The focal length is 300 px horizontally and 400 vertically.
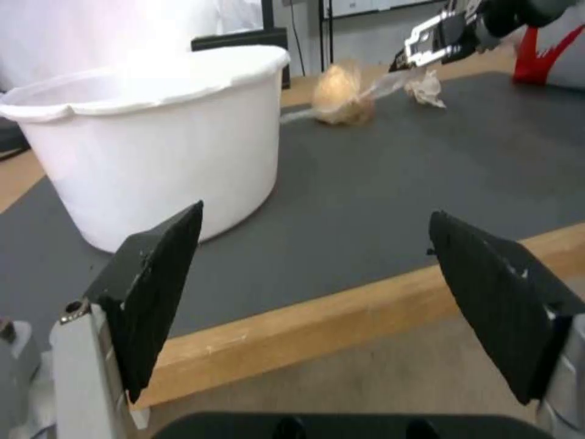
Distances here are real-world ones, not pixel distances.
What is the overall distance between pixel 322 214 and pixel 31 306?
0.712ft

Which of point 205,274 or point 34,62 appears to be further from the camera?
point 34,62

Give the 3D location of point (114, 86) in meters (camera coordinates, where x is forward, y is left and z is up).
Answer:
(0.326, 0.196, 0.110)

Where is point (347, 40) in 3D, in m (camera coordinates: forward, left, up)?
(2.971, -0.562, 1.344)

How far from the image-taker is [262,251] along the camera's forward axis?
0.228 m

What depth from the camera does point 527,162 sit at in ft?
0.949

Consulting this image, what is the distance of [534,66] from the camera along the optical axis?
1.594ft

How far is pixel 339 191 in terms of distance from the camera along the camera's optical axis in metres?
0.285

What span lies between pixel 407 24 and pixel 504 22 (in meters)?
3.162

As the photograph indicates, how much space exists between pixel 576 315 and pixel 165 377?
183mm

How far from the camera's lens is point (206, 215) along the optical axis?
227mm

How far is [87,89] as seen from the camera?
0.303 m

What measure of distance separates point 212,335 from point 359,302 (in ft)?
0.295

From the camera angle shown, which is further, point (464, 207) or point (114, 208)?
point (464, 207)

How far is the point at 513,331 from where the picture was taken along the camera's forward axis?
8.2 cm

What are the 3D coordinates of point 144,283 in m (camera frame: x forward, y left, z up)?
(0.085, 0.042, -0.014)

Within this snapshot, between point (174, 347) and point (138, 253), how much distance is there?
0.098 meters

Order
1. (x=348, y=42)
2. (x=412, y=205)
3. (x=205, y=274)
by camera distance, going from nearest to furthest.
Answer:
(x=205, y=274) → (x=412, y=205) → (x=348, y=42)

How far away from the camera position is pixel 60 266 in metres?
0.229

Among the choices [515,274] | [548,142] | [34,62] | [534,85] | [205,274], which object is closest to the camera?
[515,274]

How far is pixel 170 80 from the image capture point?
0.351 meters

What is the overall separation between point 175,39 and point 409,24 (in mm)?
3013

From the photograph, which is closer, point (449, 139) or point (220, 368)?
point (220, 368)
